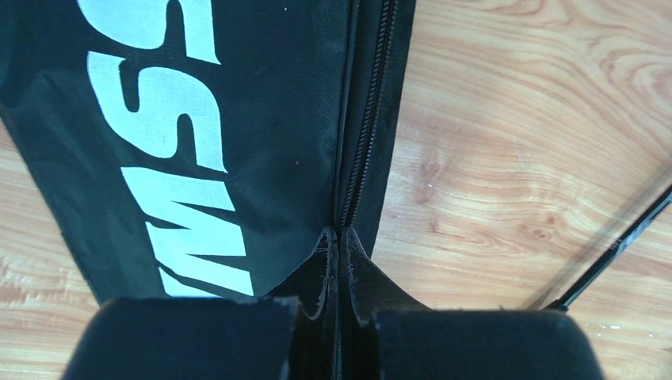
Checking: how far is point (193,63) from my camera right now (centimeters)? 14.9 cm from the camera.
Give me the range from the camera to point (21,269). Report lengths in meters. That's 0.178 m.
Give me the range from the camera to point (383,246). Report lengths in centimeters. Maybe 20.3 cm.
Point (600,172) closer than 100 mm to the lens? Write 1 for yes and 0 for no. 0
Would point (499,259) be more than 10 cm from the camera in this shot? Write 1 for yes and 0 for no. 1
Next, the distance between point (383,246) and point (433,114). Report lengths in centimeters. Roughly 8.1 cm in a straight line.
